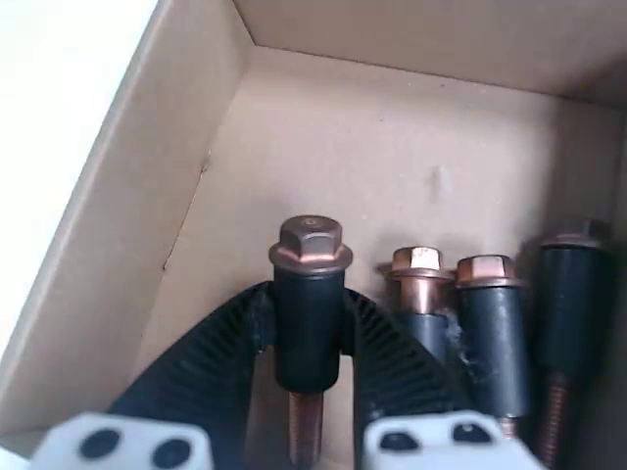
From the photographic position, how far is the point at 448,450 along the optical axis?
7.4 centimetres

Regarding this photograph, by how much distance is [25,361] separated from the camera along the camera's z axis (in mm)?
114

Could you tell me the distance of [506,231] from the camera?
0.15 metres

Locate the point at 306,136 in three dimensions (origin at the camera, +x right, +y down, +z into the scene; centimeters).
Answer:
(-0.6, -3.8, 17.0)

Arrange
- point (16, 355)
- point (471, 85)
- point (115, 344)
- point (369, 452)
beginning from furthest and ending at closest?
point (471, 85)
point (115, 344)
point (16, 355)
point (369, 452)

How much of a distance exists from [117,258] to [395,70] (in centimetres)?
12.2

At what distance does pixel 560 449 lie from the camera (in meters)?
0.12

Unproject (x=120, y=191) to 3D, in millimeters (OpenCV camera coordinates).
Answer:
(-61, -13, 134)

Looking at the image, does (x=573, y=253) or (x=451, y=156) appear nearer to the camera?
(x=573, y=253)

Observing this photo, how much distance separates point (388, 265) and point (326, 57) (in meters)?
0.09

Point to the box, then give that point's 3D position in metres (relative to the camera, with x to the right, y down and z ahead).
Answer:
[196,196], at (-0.049, -0.015, 0.171)

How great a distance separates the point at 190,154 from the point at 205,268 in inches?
1.69

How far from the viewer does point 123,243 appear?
0.461 feet

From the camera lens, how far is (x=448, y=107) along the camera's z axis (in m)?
0.17

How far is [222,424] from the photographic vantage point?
0.08 meters

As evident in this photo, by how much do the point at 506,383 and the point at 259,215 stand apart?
9.8cm

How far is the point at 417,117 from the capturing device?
0.543ft

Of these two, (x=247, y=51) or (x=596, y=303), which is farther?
(x=247, y=51)
